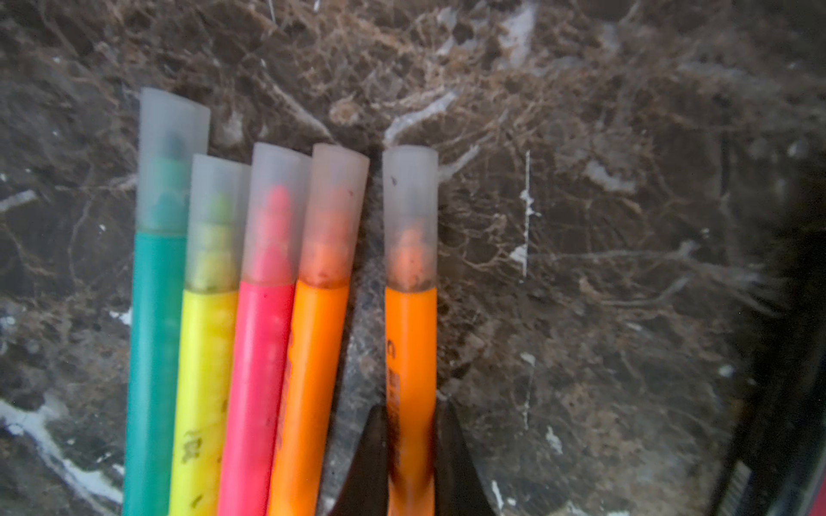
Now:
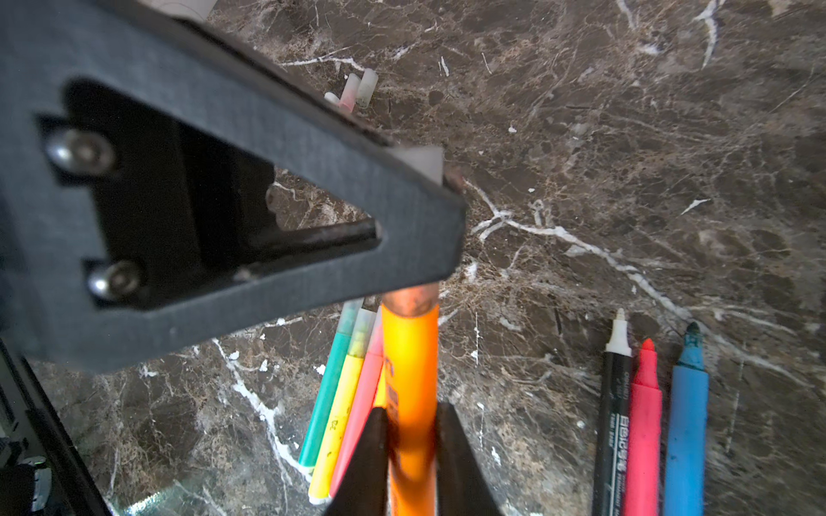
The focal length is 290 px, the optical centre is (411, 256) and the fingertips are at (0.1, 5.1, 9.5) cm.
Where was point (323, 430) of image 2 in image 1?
[169, 457]
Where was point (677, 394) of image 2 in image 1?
out of view
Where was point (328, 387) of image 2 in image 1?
[153, 363]
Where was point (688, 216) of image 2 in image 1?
out of view
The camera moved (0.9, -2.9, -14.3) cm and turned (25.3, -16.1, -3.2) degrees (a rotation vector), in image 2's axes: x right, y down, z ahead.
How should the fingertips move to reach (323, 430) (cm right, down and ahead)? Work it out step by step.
Match in image 1: (169, 457)
Lens distortion: small
Corrected for the turn = (169, 457) rotated by (-25.3, 16.1, 3.2) degrees = (189, 634)
Disparity in y = 634 - 430 = 204 px
Pixels from centre = 634 - 256 = 378 px
Depth = (focal length × move down - pixels from centre × move ahead) / disparity = (290 × (-2.9) - 378 × (-14.3)) / 204 = (-841 - (-5405.4)) / 204 = 4564.4 / 204 = 22.4 cm
Right of the camera ≈ -6.8 cm
Down from the camera ≈ 12.6 cm
Offset = (right, down, depth) - fingertips = (-6.8, 12.6, 22.4) - (0.1, 5.1, 9.5) = (-6.9, 7.5, 12.9) cm
Between the fingers? no
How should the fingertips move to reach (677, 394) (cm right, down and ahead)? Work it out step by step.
Match in image 1: out of view, so can't triangulate
Depth ≈ 16.1 cm
Right of the camera ≈ 14.9 cm
Down from the camera ≈ 7.2 cm
Offset = (right, down, depth) - fingertips = (14.9, 7.2, 16.1) - (0.1, 5.1, 9.5) = (14.8, 2.1, 6.6) cm
Between the fingers? no
